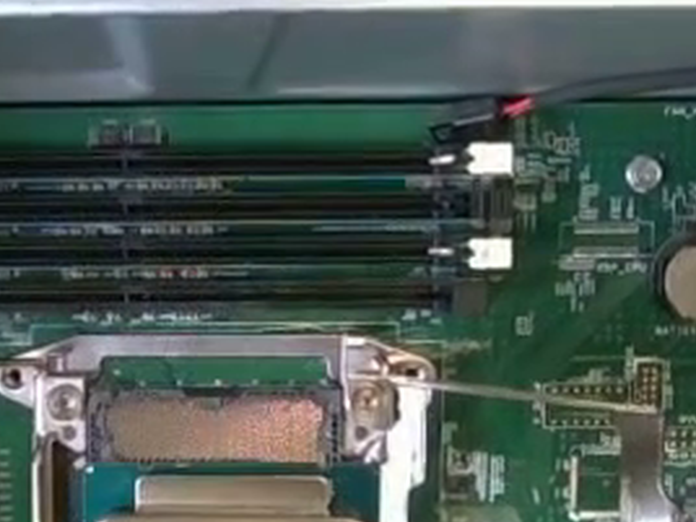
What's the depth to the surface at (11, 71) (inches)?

8.2 inches from the camera.

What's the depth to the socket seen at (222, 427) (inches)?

9.3 inches from the camera.

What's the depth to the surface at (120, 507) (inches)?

5.8 inches from the camera.

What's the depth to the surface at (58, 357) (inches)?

9.1 inches from the camera.

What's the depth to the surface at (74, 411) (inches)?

9.0 inches from the camera.

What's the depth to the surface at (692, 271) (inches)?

10.0 inches from the camera.

